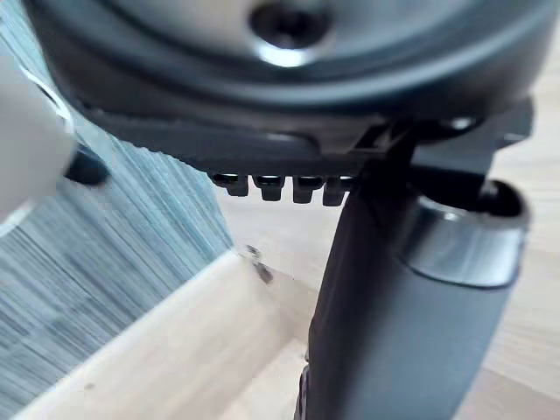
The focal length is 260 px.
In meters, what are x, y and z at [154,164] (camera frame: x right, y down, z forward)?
(-0.308, -0.132, 0.589)

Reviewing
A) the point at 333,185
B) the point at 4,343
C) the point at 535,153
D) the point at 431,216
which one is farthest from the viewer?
the point at 4,343

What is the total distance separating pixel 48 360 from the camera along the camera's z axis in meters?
0.533

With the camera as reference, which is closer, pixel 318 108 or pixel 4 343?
pixel 318 108

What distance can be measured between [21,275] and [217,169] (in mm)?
642

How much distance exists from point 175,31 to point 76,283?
679 mm

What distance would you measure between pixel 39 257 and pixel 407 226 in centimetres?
68.5

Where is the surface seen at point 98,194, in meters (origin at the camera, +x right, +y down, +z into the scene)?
(-0.398, -0.059, 0.540)

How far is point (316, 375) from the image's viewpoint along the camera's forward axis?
70 millimetres

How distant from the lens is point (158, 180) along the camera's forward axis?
1.969 ft

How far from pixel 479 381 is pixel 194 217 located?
0.616 meters

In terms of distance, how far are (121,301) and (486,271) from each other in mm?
714

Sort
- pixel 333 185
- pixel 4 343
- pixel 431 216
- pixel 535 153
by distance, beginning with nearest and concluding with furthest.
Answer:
pixel 431 216, pixel 333 185, pixel 535 153, pixel 4 343

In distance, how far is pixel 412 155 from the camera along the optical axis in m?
0.048

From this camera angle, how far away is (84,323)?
561 millimetres

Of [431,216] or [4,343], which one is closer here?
[431,216]

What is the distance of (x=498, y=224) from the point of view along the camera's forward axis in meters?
0.040

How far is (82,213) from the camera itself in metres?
0.529

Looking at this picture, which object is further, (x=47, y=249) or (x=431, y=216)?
(x=47, y=249)

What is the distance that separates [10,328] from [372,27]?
2.465 ft

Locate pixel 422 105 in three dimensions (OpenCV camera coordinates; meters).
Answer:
(0.022, -0.019, 0.043)

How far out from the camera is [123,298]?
1.960 ft

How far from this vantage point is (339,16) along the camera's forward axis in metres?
0.039
